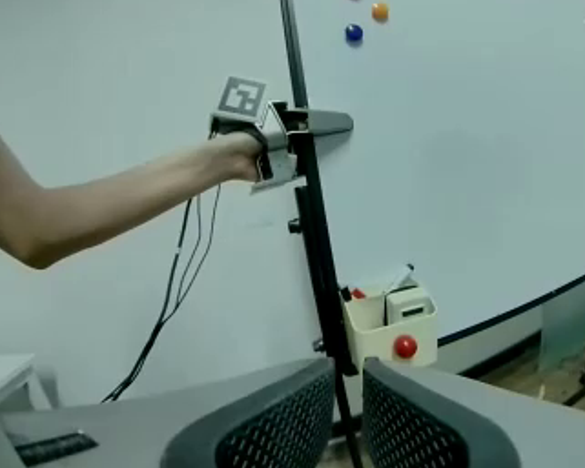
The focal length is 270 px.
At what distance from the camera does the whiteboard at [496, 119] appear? 0.378 m
